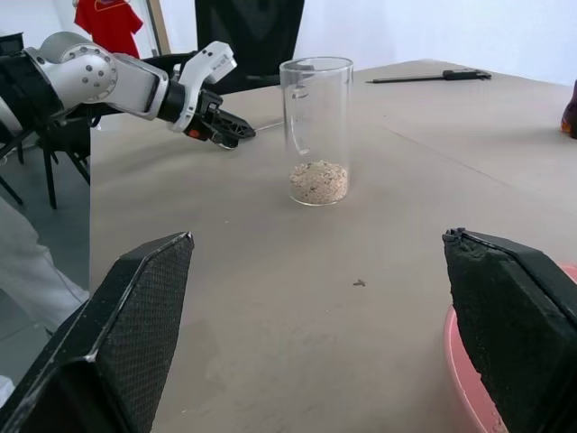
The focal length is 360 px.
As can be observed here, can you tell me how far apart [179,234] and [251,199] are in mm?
273

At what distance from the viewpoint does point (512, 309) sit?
68mm

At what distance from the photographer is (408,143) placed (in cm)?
46.6

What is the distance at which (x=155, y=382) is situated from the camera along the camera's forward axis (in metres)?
0.07

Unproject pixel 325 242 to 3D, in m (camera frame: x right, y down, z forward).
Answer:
(0.035, 0.022, 0.301)

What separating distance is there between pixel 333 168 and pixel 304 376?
199 millimetres

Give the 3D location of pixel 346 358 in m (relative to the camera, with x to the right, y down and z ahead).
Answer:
(0.036, 0.084, 0.208)

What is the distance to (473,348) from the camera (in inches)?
3.23

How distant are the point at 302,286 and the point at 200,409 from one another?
105 mm

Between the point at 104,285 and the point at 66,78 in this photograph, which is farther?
the point at 66,78

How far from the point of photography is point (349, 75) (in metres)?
0.30

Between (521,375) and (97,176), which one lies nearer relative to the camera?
(521,375)

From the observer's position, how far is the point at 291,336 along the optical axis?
0.22 metres

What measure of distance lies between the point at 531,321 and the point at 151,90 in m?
0.41

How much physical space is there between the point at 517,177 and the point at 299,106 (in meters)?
0.24

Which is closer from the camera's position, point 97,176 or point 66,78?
point 66,78

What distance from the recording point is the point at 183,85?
0.42 metres

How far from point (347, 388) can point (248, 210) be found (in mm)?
198

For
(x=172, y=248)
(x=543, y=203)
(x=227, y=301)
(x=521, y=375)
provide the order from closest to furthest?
(x=521, y=375)
(x=172, y=248)
(x=227, y=301)
(x=543, y=203)

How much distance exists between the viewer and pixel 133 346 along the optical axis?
6.4cm

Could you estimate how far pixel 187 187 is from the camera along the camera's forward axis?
39.7 centimetres

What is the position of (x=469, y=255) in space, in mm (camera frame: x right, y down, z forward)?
(44, 10, 85)

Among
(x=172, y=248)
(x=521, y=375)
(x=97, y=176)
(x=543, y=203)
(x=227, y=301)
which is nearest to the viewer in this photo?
(x=521, y=375)
